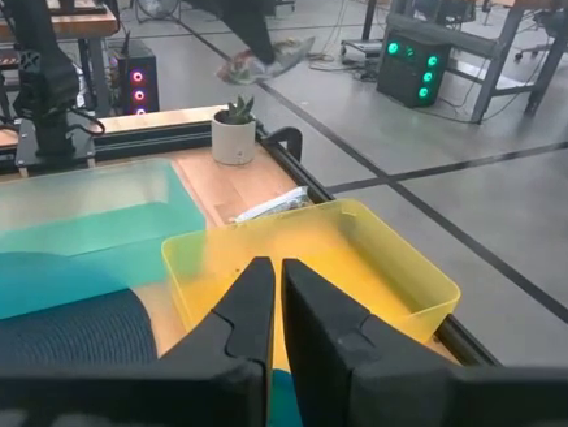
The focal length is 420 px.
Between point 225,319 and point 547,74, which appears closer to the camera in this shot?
point 225,319

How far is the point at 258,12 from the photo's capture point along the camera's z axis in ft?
1.451

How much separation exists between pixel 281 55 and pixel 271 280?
0.447 meters

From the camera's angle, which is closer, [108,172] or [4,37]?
[108,172]

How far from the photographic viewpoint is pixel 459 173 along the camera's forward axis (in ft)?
8.754

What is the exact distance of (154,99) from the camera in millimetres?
2748

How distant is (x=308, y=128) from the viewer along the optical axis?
304.1cm

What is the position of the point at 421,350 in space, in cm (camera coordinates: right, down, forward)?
(2.0, 2.1, 6.6)

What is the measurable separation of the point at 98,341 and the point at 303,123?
286.5cm

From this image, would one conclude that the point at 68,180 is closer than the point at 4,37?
Yes

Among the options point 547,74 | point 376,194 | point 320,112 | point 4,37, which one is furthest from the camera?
point 547,74

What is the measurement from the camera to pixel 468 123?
3.362 metres

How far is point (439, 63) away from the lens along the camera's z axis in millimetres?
3430

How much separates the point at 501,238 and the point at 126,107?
230.8 cm

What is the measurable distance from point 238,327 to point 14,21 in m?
0.674

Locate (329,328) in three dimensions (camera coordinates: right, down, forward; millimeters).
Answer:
(7, 19, 72)

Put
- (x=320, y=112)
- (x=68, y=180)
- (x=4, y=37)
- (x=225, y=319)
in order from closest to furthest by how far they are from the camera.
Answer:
(x=225, y=319) < (x=68, y=180) < (x=4, y=37) < (x=320, y=112)

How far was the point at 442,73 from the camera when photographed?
351.5 centimetres

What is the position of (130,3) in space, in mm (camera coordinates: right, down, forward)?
(-2026, -2780, 5289)

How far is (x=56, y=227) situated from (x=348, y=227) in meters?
0.395

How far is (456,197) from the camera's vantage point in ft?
7.973

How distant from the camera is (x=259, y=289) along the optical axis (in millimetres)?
87

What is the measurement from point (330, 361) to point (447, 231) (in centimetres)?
222.0
